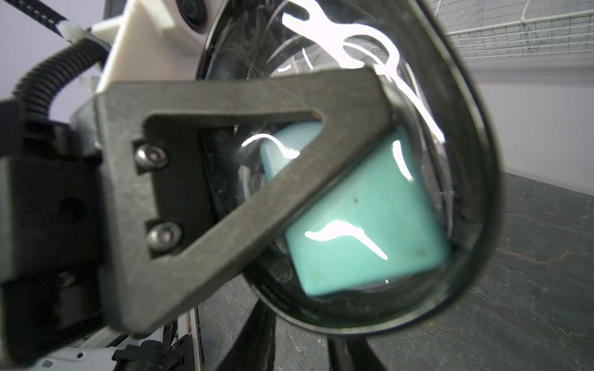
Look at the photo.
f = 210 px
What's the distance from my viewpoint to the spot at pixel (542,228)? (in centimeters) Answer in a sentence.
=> The estimated depth of the spot at pixel (542,228) from the camera is 35.4 cm.
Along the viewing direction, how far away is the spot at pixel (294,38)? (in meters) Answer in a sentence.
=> The spot at pixel (294,38) sits 0.071 m from the camera.
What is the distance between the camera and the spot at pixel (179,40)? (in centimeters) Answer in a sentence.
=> The camera is separated from the spot at pixel (179,40) by 8.4 cm.
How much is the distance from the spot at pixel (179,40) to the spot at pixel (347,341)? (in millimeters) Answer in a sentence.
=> The actual distance between the spot at pixel (179,40) and the spot at pixel (347,341) is close to 120 mm.
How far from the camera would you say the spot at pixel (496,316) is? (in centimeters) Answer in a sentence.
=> From the viewpoint of this photo, the spot at pixel (496,316) is 29.2 cm away.
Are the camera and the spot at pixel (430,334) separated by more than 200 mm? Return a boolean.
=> true
